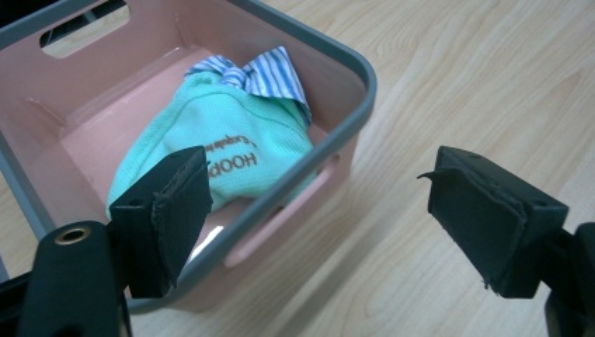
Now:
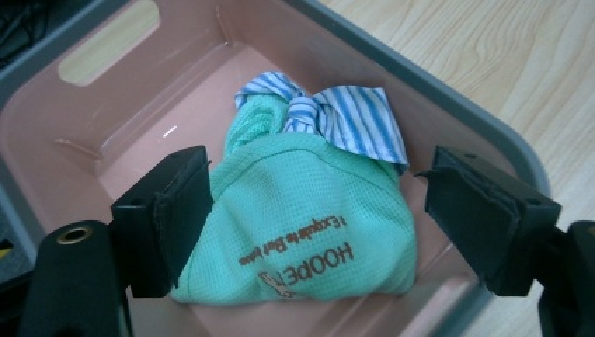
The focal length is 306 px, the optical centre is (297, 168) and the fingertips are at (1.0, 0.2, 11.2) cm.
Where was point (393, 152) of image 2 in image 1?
[292, 91]
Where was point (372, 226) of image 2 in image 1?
[280, 155]
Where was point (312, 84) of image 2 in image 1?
[242, 62]
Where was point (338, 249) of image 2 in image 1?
[245, 156]
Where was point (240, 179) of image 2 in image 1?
[177, 120]
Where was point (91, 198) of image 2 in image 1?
[52, 155]
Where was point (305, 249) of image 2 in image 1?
[217, 155]
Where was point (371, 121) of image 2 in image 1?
[277, 71]
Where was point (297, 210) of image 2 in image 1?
[215, 130]
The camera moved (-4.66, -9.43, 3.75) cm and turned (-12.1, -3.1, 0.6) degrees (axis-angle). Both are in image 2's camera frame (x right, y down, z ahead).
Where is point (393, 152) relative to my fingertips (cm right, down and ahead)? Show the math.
Same point in image 1: (292, 91)
Lens distortion: small
With the camera's turn undone = (292, 91) rotated by (12.1, 3.1, -0.6) degrees = (308, 17)
Shift in y = 17 − 152 = -135 px
Pixels from centre = 17 − 168 = -151 px
Depth = (focal length × move down − pixels from centre × move ahead) / shift = (306 × (-9.43) − (-151) × 3.75) / (-135) = (-2885.58 − (-566.25)) / (-135) = -2319.33 / (-135) = 17.2 cm
Right of the camera = (x − centre x) × depth / focal length = (393 − 297) × 17.2 / 306 = 5.4 cm
Down from the camera = (y − centre y) × depth / focal length = (152 − 168) × 17.2 / 306 = -0.9 cm
From the fingertips = (right, down, depth) − fingertips = (5.4, -0.9, 17.2) − (1.0, 0.2, 11.2) = (4.4, -1.1, 6.0) cm
Between the fingers? no
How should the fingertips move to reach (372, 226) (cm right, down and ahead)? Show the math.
Same point in image 1: (280, 155)
Lens distortion: small
With the camera's turn undone = (280, 155) rotated by (12.1, 3.1, -0.6) degrees = (296, 89)
Shift in y = 89 − 226 = -137 px
Pixels from centre = 89 − 168 = -79 px
Depth = (focal length × move down − pixels from centre × move ahead) / shift = (306 × (-9.43) − (-79) × 3.75) / (-137) = (-2885.58 − (-296.25)) / (-137) = -2589.33 / (-137) = 18.9 cm
Right of the camera = (x − centre x) × depth / focal length = (372 − 297) × 18.9 / 306 = 4.6 cm
Down from the camera = (y − centre y) × depth / focal length = (226 − 168) × 18.9 / 306 = 3.6 cm
From the fingertips = (right, down, depth) − fingertips = (4.6, 3.6, 18.9) − (1.0, 0.2, 11.2) = (3.6, 3.4, 7.7) cm
Between the fingers? no
